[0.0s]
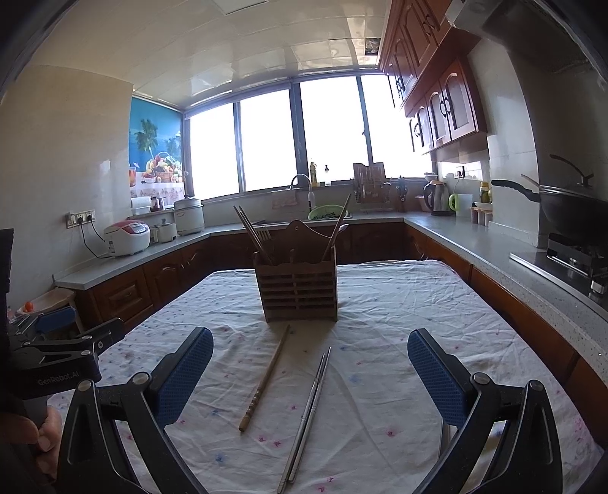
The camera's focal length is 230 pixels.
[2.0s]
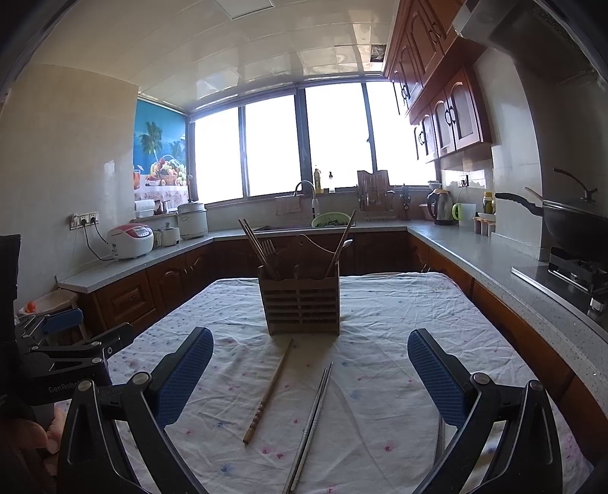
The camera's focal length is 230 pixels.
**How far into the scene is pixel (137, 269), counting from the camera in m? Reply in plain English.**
Depth: 0.992m.

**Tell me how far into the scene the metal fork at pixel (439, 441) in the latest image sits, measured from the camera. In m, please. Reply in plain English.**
The camera is 0.171m from the metal fork at pixel (439, 441) in the latest image.

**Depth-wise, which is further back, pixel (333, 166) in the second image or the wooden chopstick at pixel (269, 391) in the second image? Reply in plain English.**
Pixel (333, 166) in the second image is the farther one.

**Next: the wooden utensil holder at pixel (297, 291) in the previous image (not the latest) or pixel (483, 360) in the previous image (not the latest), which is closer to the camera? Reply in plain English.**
Pixel (483, 360) in the previous image (not the latest) is in front.

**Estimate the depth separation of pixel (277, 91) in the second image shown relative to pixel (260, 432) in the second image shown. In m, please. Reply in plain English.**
1.766m farther.

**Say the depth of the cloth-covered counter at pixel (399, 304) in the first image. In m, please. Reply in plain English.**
Estimated at 0.455m.

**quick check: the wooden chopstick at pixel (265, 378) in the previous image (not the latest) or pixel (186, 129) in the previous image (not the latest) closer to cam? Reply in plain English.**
The wooden chopstick at pixel (265, 378) in the previous image (not the latest) is closest.

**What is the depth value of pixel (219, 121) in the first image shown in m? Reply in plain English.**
It's about 2.170m away.

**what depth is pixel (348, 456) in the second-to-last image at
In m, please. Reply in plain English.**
That's 0.164m.

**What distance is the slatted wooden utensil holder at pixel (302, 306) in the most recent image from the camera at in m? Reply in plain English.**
Around 0.431m.

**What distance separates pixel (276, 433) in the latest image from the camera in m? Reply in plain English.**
Looks like 0.221m.

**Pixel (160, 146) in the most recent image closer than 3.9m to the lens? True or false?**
true

